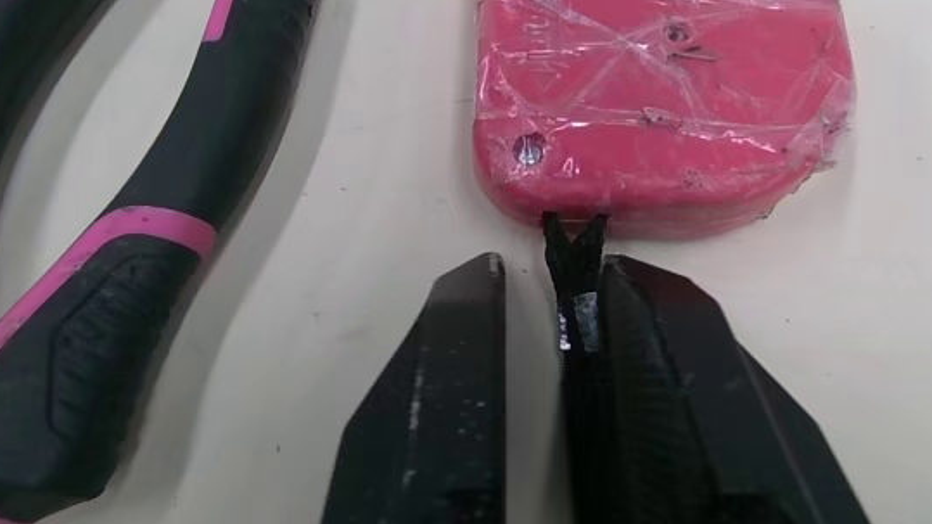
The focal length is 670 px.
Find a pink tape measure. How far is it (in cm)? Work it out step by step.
Pixel: (656, 45)
Endpoints: (475, 53), (854, 71)
Apparent size = sqrt((854 - 475)^2 + (71 - 53)^2) = 379 px
Actual size ≈ 5.7 cm
Distance = focal length * actual size / apparent size = 670 * 5.7 / 379 = 10.1 cm
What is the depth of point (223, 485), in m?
0.089
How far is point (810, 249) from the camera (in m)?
0.108
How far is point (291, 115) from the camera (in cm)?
11.2
